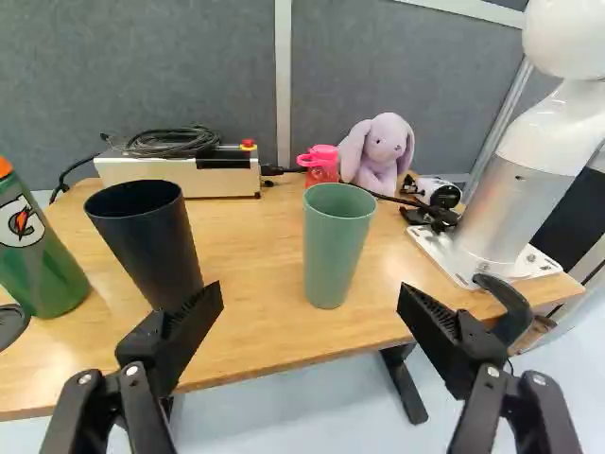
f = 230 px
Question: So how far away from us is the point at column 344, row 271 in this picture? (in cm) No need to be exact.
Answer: 28 centimetres.

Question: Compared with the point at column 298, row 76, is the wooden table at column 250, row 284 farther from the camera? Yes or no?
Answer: No.

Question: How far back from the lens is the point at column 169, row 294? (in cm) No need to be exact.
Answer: 27 centimetres.

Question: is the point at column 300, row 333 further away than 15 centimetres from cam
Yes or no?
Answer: Yes.

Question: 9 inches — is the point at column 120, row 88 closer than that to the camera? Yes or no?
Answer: No.

